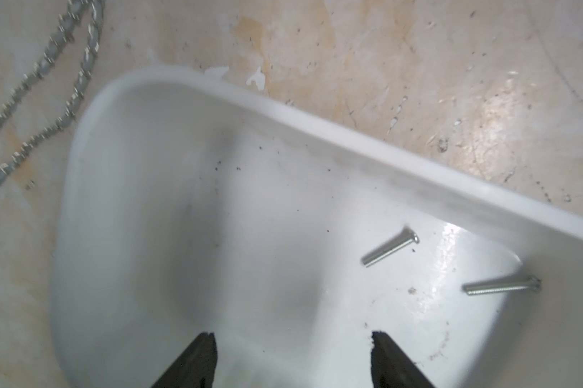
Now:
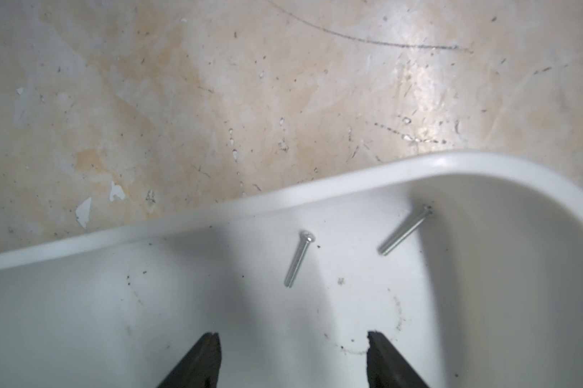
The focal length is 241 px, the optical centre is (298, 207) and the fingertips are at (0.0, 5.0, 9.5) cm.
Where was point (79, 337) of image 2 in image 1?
[153, 187]
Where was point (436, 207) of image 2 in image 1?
[543, 285]
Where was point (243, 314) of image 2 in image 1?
[306, 263]
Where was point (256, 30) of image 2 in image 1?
[495, 24]
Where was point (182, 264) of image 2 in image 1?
[281, 186]
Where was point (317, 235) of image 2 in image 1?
[421, 240]
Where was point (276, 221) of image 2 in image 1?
[391, 205]
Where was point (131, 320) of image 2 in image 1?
[197, 201]
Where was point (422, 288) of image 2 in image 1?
[475, 340]
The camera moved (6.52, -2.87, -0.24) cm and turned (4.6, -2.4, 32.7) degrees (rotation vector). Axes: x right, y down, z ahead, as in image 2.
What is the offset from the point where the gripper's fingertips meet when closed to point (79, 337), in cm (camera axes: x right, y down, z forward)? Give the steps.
Match in image 1: (153, 187)
Lens distortion: small
Corrected for the turn = (153, 187) rotated by (-4.6, 2.4, -32.7) degrees = (182, 283)
Disparity in x = 182 − 79 = 103 px
Pixels from centre = 182 − 298 = -116 px
Depth = (focal length × move right − pixels from centre × move ahead) / disparity = (241 × 6.52 − (-116) × (-0.24)) / 103 = (1571.32 − 27.84) / 103 = 1543.48 / 103 = 15.0 cm
Right of the camera ≈ -13.6 cm
Down from the camera ≈ 7.6 cm
Offset = (right, down, depth) − fingertips = (-13.6, 7.6, 15.0) − (0.0, 5.0, 9.5) = (-13.6, 2.6, 5.5) cm
Between the fingers? no
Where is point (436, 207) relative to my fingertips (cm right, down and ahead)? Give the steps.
Match in image 1: (543, 285)
Lens distortion: small
Corrected for the turn = (543, 285) rotated by (-4.6, 2.4, -32.7) degrees = (575, 153)
Disparity in x = 575 − 436 = 139 px
Pixels from centre = 575 − 298 = 277 px
Depth = (focal length × move right − pixels from centre × move ahead) / disparity = (241 × 6.52 − 277 × (-0.24)) / 139 = (1571.32 − (-66.48)) / 139 = 1637.8 / 139 = 11.8 cm
Right of the camera = (x − centre x) × depth / focal length = (436 − 298) × 11.8 / 241 = 6.8 cm
Down from the camera = (y − centre y) × depth / focal length = (207 − 207) × 11.8 / 241 = 0.0 cm
Offset = (right, down, depth) − fingertips = (6.8, 0.0, 11.8) − (0.0, 5.0, 9.5) = (6.8, -5.0, 2.3) cm
Between the fingers? no
